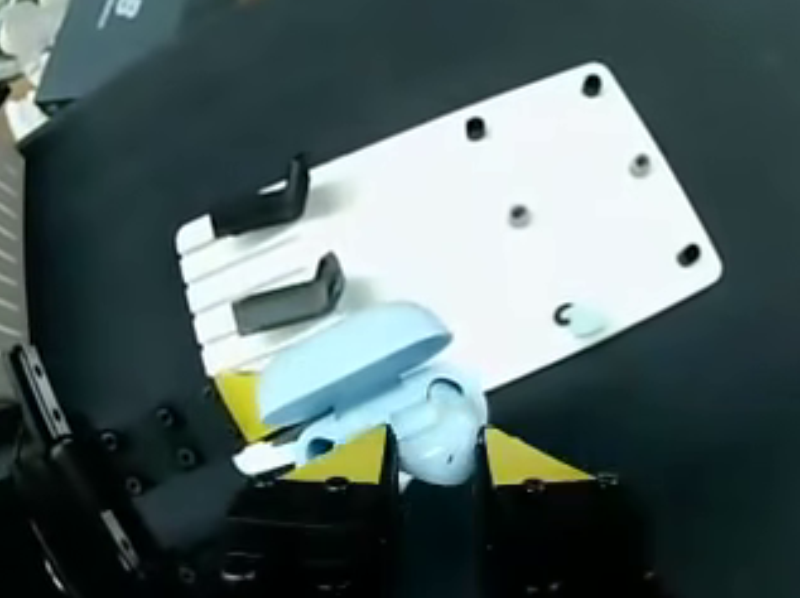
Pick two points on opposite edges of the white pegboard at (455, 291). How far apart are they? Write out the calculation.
Real size ~ 15.8 cm
Opposite edges: (393, 136), (494, 387)
Size in pixels = sqrt((494 - 393)**2 + (387 - 136)**2) = 271 px
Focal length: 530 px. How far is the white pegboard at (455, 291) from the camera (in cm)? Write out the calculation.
Depth = focal length * real size / size in pixels = 530 * 15.8 / 271 = 30.9 cm
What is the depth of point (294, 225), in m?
0.31
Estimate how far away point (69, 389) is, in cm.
29.4
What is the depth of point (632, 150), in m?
0.30
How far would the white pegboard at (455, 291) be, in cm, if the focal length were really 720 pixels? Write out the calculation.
Depth = focal length * real size / size in pixels = 720 * 15.8 / 271 = 42.0 cm
